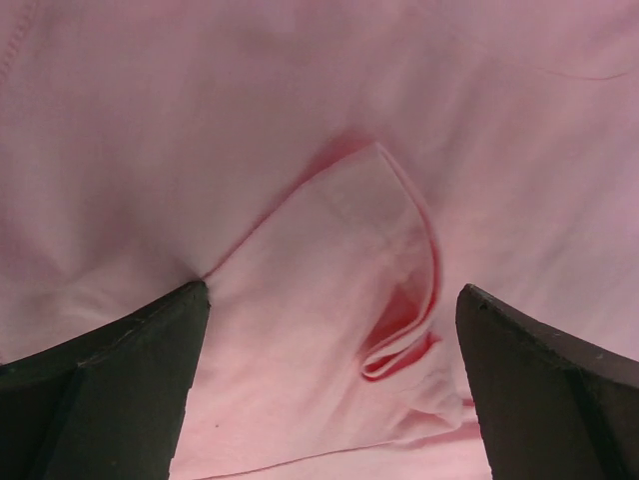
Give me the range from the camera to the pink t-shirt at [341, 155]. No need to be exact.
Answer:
About 14 cm.
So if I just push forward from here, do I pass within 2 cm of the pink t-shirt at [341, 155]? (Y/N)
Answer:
N
